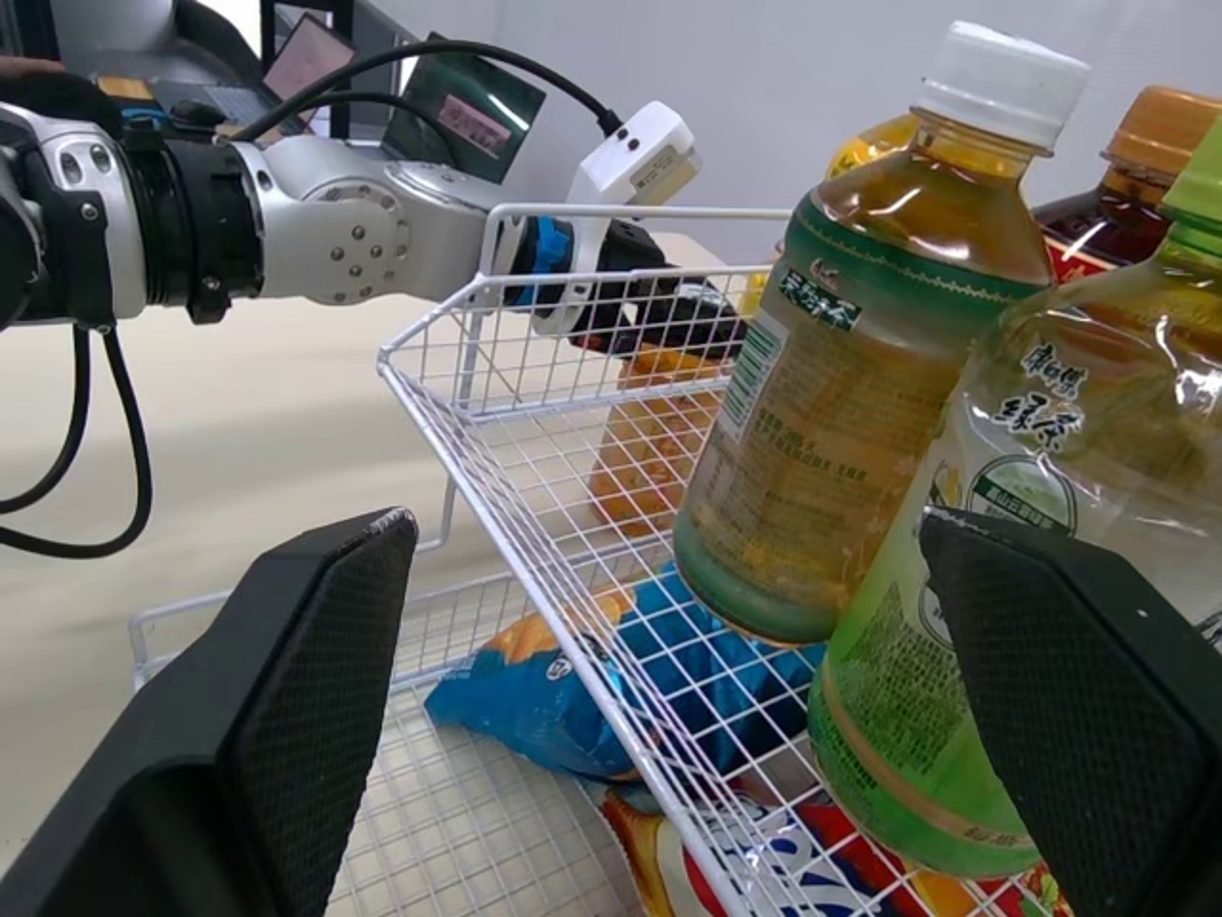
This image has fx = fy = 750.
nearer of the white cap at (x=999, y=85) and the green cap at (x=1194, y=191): The green cap.
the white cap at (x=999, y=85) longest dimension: 0.027m.
